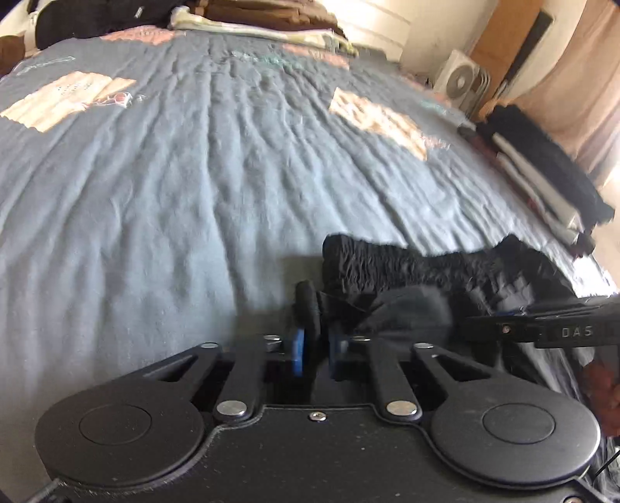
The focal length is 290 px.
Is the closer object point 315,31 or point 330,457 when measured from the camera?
point 330,457

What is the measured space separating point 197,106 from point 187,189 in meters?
0.175

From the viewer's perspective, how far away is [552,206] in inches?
18.69

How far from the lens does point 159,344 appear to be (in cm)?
12.6

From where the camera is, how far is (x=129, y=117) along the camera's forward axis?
0.245 m

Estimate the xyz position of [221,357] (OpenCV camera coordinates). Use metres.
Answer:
(-0.031, 0.033, 0.086)

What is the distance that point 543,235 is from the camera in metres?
0.442

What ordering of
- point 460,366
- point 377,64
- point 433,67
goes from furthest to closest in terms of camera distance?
point 433,67
point 377,64
point 460,366

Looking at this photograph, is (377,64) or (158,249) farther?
(377,64)

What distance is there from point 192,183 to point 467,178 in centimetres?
44.1

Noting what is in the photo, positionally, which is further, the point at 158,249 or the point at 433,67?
the point at 433,67

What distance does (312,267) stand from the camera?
0.198 m

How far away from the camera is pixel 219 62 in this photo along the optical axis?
460 mm

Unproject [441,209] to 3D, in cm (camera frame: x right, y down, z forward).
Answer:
(15.7, -5.7, 33.8)

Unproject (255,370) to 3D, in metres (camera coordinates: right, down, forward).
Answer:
(-0.017, 0.034, 0.078)

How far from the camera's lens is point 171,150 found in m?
0.230

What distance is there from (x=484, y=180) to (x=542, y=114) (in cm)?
125.6

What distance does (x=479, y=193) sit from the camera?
42.4 cm

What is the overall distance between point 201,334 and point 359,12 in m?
1.570

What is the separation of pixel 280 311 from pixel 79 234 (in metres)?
0.143

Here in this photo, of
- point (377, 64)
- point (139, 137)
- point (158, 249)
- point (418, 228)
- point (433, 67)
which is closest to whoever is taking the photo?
point (158, 249)

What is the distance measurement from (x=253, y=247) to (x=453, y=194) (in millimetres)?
323

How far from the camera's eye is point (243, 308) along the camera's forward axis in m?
0.159
